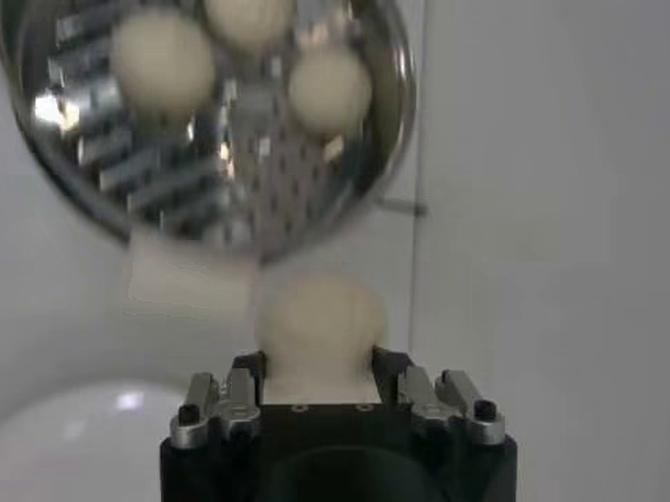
- what depth is the white plate at pixel (40, 444) at
Use a full sentence.
- The white plate at pixel (40, 444) sits 38.6 centimetres from the camera.
- Given the spot at (118, 330) and the spot at (163, 32), return the one closer to the camera. Use a full sentence.
- Of the spot at (163, 32) and the spot at (118, 330), the one nearer the lens is the spot at (163, 32).
- Find the depth of the spot at (107, 173). Use a full sentence.
- As far as I can tell, the spot at (107, 173) is 32.0 centimetres from the camera.
- Next, the distance between the white plate at pixel (40, 444) and the spot at (163, 32). Use a full sentence.
- A straight line from the white plate at pixel (40, 444) to the spot at (163, 32) would be 37.1 centimetres long.
- Is the spot at (412, 291) further back in the scene than the spot at (629, 298)? (Y/N)
- N
- how far is it the spot at (107, 173) to the spot at (524, 102)
Use a full sentence.
- Measured in 3D, the distance from the spot at (107, 173) to the spot at (524, 102) is 63.6 centimetres.
